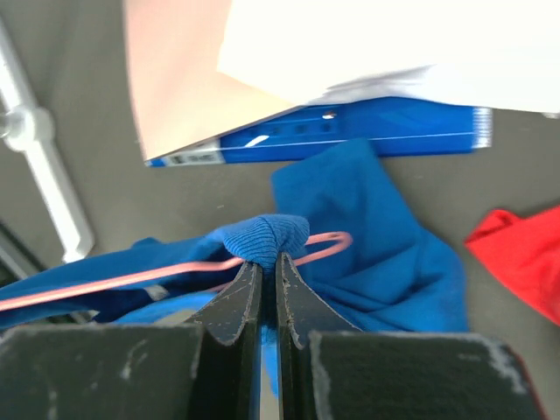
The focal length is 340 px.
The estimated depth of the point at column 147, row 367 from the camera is 0.032 m.
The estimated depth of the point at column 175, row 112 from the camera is 0.318 m.
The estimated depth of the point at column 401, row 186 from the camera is 0.288 m.
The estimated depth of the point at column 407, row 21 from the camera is 0.233 m.
